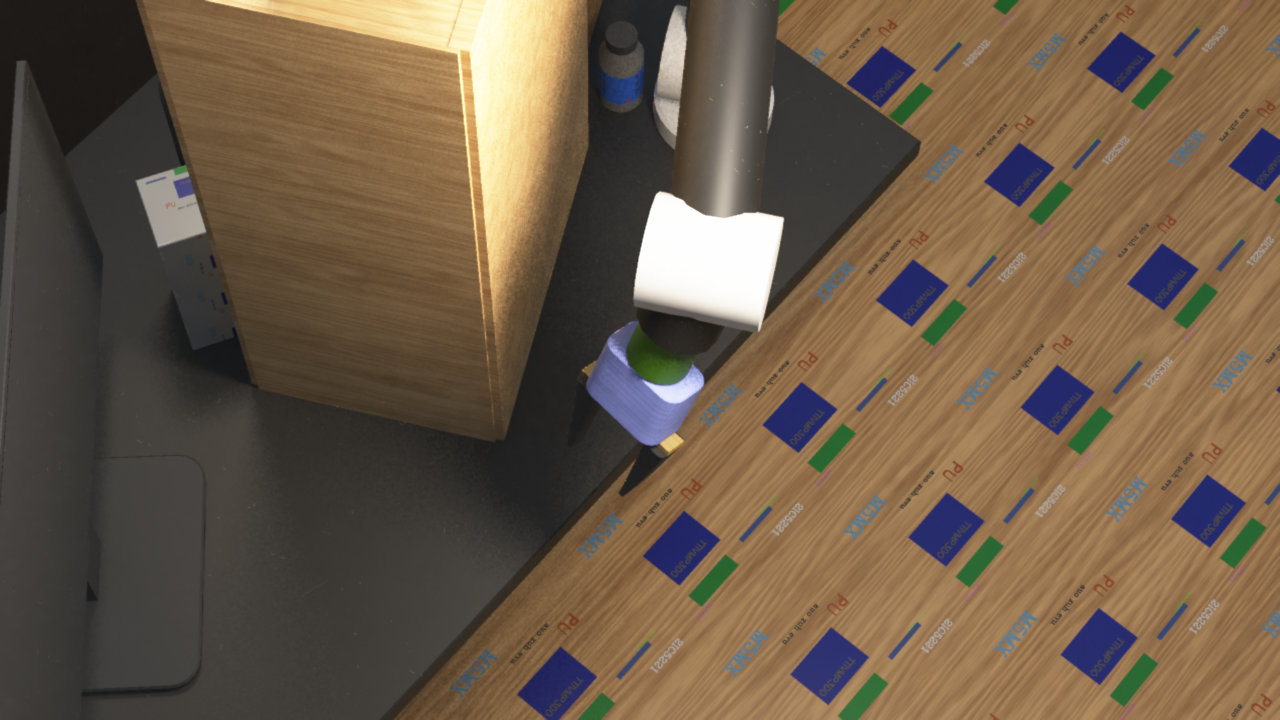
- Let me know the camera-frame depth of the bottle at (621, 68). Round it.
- roughly 2.3 metres
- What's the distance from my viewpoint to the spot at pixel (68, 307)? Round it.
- roughly 2.0 metres
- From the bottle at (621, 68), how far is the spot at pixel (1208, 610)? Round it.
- roughly 1.0 metres
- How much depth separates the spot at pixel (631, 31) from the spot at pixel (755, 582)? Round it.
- roughly 0.5 metres
